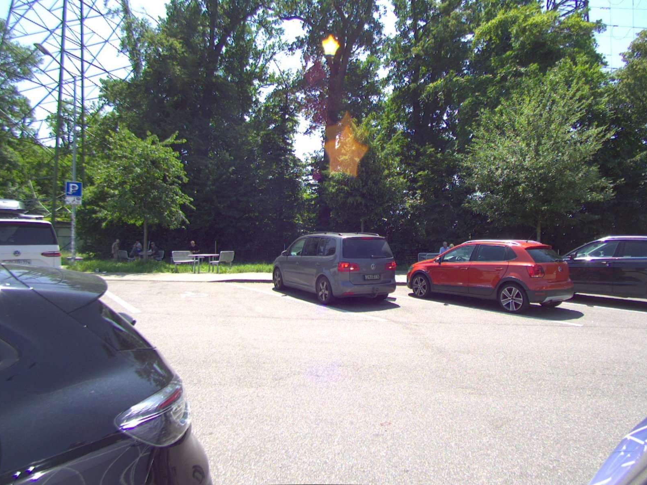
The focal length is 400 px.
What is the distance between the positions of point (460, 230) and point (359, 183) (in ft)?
30.3

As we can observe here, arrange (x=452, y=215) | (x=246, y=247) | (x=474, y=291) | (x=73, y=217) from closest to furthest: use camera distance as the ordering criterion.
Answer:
(x=474, y=291), (x=452, y=215), (x=246, y=247), (x=73, y=217)

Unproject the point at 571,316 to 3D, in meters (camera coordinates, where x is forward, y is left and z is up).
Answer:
(7.89, -4.80, -1.38)

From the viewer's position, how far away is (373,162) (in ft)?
58.4

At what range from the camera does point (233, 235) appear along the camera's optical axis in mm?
27897

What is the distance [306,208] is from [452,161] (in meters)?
9.75

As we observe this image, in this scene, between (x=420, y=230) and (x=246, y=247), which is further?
(x=246, y=247)

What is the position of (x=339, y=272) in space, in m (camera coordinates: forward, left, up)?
(8.78, -0.35, -0.63)

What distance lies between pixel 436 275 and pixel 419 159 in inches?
896

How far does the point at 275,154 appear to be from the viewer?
26564mm

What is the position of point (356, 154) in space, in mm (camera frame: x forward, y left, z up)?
(18747, -1501, 3933)

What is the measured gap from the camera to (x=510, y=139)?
1784 cm

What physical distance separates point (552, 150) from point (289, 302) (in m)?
13.9

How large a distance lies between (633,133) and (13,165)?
5754 centimetres

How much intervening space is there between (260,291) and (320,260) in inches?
92.6

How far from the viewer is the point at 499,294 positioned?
28.2 ft

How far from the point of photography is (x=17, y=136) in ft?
164

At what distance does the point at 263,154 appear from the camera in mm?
26729

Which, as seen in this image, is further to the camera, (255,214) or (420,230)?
(255,214)

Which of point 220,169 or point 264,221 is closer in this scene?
point 220,169

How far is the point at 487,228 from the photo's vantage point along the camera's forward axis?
23.5 meters

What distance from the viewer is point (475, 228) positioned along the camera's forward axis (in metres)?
23.8

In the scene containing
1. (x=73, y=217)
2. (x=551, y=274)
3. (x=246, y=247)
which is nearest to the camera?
(x=551, y=274)
